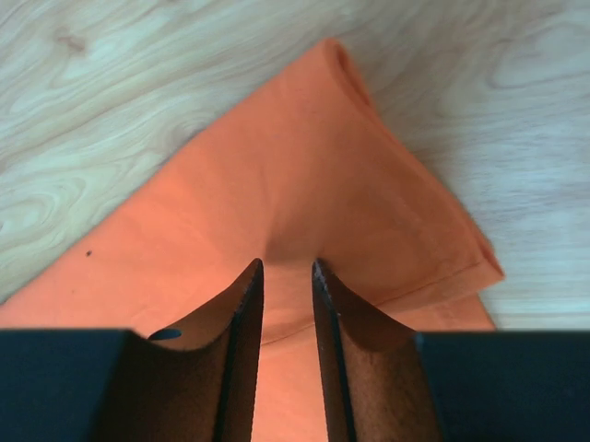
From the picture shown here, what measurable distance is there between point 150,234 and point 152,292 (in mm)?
38

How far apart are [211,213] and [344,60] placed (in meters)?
0.08

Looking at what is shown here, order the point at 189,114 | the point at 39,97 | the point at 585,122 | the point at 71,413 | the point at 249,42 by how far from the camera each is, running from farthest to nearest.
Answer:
1. the point at 39,97
2. the point at 189,114
3. the point at 249,42
4. the point at 585,122
5. the point at 71,413

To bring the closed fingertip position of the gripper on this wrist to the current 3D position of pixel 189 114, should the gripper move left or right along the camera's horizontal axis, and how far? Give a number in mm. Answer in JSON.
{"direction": "left", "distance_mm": 40}

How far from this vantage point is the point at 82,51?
0.488 feet

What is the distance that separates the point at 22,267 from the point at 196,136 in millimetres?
189

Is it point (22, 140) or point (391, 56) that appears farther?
point (22, 140)

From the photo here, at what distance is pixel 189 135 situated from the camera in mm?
148

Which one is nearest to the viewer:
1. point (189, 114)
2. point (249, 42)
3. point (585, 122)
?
point (585, 122)

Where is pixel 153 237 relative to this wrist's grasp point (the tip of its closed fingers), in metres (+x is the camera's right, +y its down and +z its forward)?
(-0.068, -0.011, 0.030)

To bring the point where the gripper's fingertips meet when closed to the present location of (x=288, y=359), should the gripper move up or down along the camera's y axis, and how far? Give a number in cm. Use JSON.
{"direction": "down", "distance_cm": 5.1}

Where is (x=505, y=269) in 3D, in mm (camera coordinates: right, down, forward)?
(75, 17, 123)

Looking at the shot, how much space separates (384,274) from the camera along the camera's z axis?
141mm

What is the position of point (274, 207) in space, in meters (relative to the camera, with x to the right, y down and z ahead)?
(-0.007, -0.005, 0.146)

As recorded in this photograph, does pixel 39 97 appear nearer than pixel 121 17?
No

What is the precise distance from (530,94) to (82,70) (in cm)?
16.9

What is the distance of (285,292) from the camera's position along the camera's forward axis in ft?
0.54

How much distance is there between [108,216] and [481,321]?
0.18m

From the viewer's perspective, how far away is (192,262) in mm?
176

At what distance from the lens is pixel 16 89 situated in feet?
0.57

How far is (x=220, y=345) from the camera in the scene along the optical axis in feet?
0.21

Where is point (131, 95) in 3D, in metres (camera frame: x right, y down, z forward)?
(-0.067, -0.052, 0.149)

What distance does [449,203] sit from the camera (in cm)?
11.9

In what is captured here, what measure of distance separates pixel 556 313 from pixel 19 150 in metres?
0.26

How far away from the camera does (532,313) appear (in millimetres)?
126

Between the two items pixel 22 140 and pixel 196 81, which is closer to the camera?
pixel 196 81

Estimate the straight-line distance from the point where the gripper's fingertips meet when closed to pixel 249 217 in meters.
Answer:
0.03
